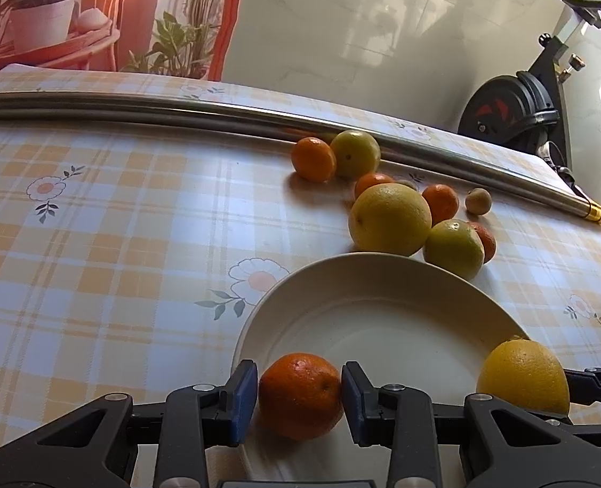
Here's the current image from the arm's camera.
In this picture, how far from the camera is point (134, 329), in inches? about 7.6 in
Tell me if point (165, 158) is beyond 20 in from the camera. no
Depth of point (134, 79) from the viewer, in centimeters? about 43.1 cm
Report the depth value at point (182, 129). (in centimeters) about 35.5 cm
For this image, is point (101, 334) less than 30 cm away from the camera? yes
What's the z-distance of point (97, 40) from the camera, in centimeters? about 65.8 cm
